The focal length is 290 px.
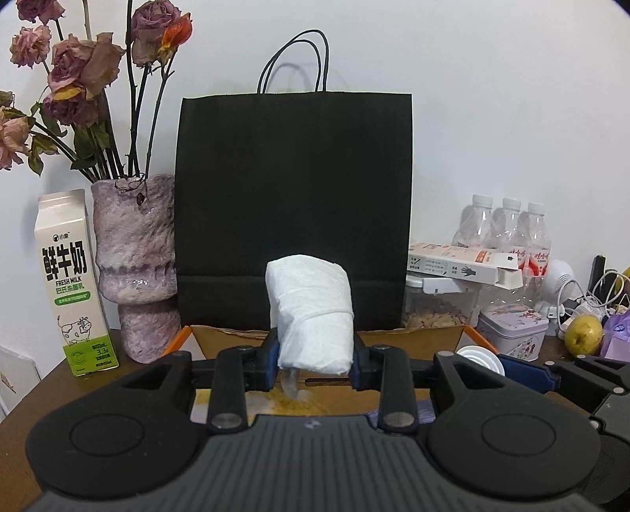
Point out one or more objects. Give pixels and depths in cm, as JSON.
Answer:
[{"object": "box", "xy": [414, 339], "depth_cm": 31.4}]

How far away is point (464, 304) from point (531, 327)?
0.377 feet

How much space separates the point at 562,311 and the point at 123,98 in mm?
860

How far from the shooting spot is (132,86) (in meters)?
0.212

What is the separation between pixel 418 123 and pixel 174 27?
34.6 cm

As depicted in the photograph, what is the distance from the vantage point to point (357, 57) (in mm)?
349

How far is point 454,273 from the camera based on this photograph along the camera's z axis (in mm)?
308

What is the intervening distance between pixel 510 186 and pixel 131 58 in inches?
21.78

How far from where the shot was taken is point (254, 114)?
273 millimetres

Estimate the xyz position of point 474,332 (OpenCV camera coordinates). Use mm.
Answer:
(184, 80, 292)

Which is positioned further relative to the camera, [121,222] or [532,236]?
[532,236]

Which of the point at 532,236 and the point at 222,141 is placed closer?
the point at 222,141

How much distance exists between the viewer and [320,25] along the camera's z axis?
0.332 m

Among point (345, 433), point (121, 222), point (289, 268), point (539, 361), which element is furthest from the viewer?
point (539, 361)

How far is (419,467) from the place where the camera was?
4.3 cm

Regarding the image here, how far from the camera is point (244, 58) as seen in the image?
1.128 feet

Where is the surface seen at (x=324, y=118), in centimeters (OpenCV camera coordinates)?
(1.2, -14.5, 27.2)

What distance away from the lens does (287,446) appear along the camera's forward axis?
5.1 cm
